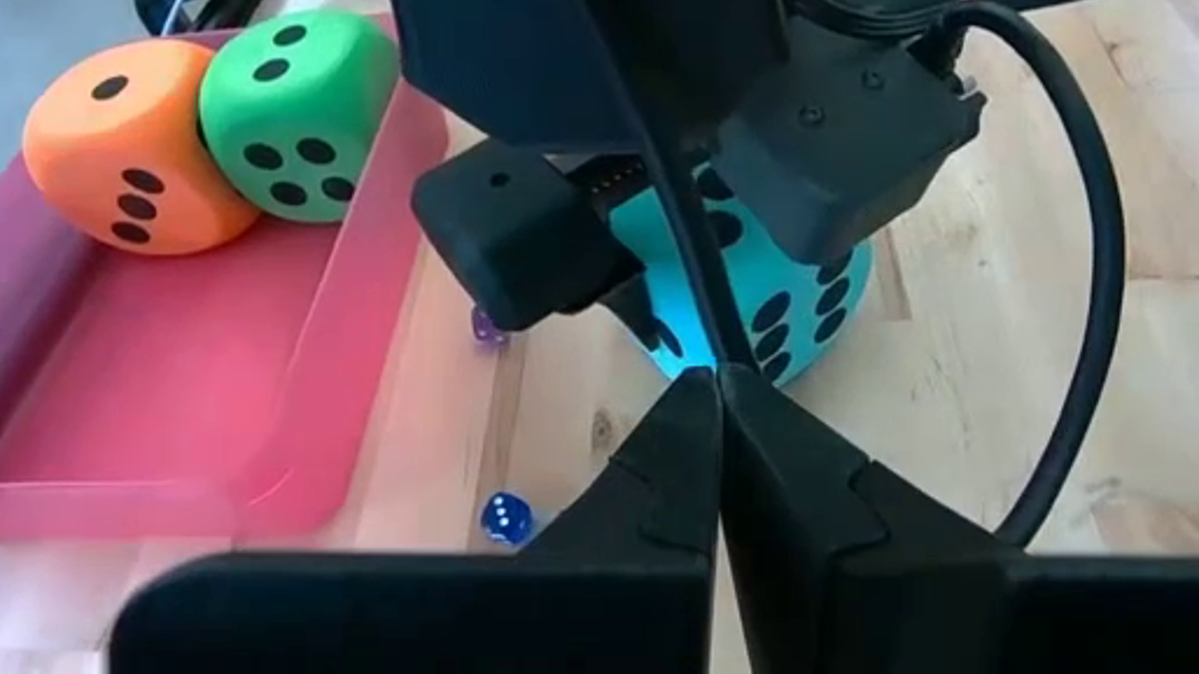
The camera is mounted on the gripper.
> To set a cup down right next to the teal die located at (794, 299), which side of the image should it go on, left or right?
right
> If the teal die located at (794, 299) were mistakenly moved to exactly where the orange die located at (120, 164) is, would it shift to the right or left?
left
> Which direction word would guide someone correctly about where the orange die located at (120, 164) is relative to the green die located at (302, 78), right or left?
left
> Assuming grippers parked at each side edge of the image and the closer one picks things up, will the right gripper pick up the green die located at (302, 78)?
no
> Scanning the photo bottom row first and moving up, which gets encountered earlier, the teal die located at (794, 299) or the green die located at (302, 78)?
the teal die
